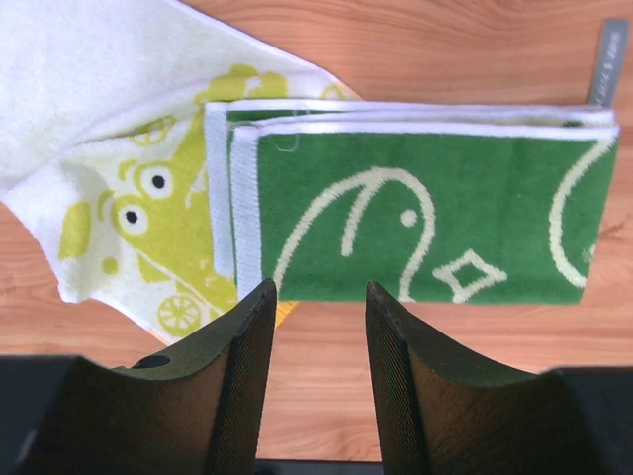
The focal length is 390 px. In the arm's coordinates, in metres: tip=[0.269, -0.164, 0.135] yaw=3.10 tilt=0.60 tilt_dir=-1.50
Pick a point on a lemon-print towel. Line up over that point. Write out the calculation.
Lemon-print towel: pixel (109, 83)
Going straight down, the gripper lands at: (334, 229)
Offset right in the picture: about -0.151 m
Offset up in the picture: about 0.092 m
Picture right, in the arm's axes = (cos(yaw), sin(yaw)) = (cos(3.10), sin(3.10)) = (-0.999, 0.042)
Picture up, in the arm's axes = (-sin(yaw), cos(yaw)) = (-0.042, -0.999)
Move = offset right * picture right + offset up * picture up = -0.151 * (-0.999, 0.042) + 0.092 * (-0.042, -0.999) = (0.147, -0.098) m
Target = tip + move = (0.269, -0.164) + (0.147, -0.098) = (0.416, -0.262) m
Distance to move = sqrt(0.147^2 + (-0.098)^2) = 0.177 m
Lined up before the move (within 0.02 m)? 0.177 >= 0.02, so no
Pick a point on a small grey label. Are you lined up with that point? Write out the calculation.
Small grey label: pixel (614, 39)
Going straight down, the gripper lands at: (334, 229)
Offset right in the picture: about 0.162 m
Offset up in the picture: about 0.114 m
Picture right, in the arm's axes = (cos(yaw), sin(yaw)) = (cos(3.10), sin(3.10)) = (-0.999, 0.042)
Picture up, in the arm's axes = (-sin(yaw), cos(yaw)) = (-0.042, -0.999)
Move = offset right * picture right + offset up * picture up = 0.162 * (-0.999, 0.042) + 0.114 * (-0.042, -0.999) = (-0.167, -0.107) m
Target = tip + move = (0.269, -0.164) + (-0.167, -0.107) = (0.102, -0.271) m
Distance to move = sqrt((-0.167)^2 + (-0.107)^2) = 0.198 m
Lined up (within 0.02 m)? 0.198 >= 0.02, so no
